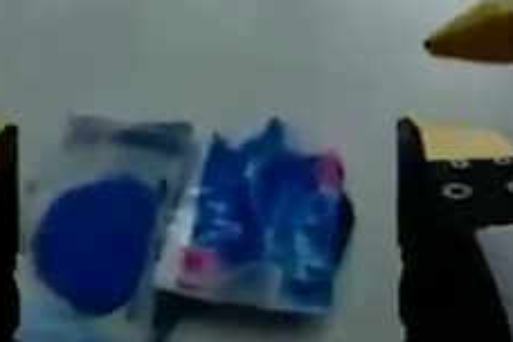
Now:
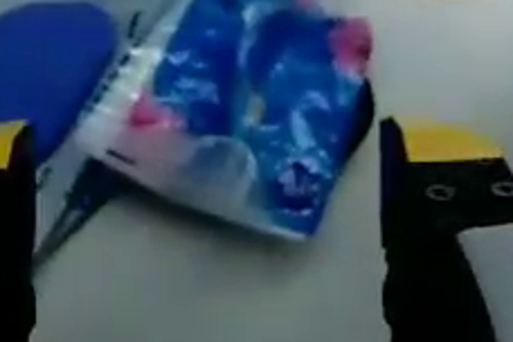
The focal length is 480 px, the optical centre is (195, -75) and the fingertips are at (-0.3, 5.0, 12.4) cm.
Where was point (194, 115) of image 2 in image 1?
[230, 249]
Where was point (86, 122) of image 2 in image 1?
[153, 268]
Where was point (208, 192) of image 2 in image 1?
[251, 295]
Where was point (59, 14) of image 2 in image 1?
[106, 190]
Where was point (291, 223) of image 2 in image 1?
[313, 302]
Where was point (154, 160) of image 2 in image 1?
[208, 283]
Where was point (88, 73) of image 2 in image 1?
[141, 234]
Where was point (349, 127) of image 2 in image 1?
[338, 230]
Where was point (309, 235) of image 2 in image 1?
[327, 306]
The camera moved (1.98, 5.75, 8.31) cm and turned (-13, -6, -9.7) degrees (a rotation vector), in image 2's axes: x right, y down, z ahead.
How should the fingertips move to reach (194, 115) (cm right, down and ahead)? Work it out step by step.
Same point in image 1: (230, 249)
Lens distortion: too large to triangulate
Depth by eye ≈ 18.4 cm
Right of the camera ≈ 0.0 cm
Down from the camera ≈ 7.7 cm
Offset = (right, down, depth) - fingertips = (0.0, 7.7, 18.4) - (-0.3, 5.0, 12.4) = (0.3, 2.7, 6.0) cm
Between the fingers? no
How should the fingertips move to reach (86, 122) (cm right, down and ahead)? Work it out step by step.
Same point in image 1: (153, 268)
Lens distortion: too large to triangulate
Depth by eye ≈ 18.4 cm
Right of the camera ≈ -4.5 cm
Down from the camera ≈ 8.2 cm
Offset = (right, down, depth) - fingertips = (-4.5, 8.2, 18.4) - (-0.3, 5.0, 12.4) = (-4.2, 3.2, 6.0) cm
Between the fingers? no
